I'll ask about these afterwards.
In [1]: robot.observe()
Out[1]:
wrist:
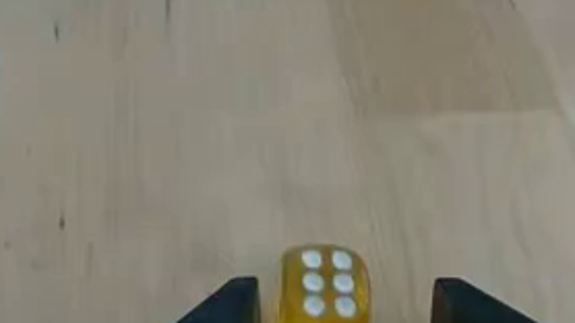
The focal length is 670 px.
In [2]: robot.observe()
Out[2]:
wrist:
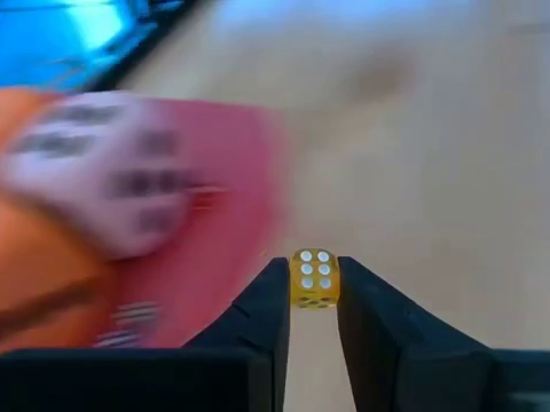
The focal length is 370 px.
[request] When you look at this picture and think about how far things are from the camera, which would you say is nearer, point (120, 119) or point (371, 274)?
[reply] It's point (371, 274).
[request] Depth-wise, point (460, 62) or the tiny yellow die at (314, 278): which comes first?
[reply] the tiny yellow die at (314, 278)
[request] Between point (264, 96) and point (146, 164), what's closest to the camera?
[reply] Point (146, 164) is closest.
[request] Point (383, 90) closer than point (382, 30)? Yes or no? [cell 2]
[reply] yes
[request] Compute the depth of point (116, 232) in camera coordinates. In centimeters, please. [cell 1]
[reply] 12.9 cm or so.
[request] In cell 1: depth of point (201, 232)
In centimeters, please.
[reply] 13.1 cm or so.
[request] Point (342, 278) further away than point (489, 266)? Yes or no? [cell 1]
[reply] no
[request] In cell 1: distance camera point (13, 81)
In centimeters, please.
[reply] 15.0 cm or so.
